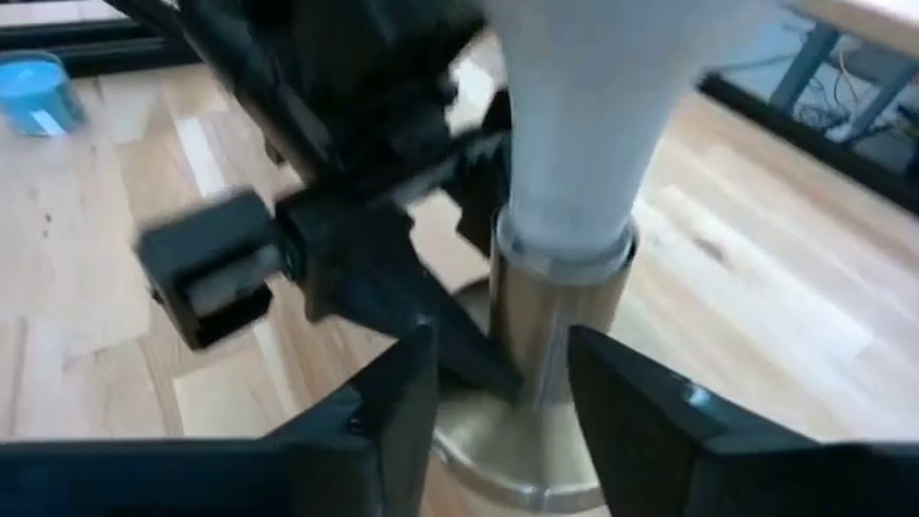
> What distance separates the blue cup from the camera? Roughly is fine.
Approximately 324 mm.
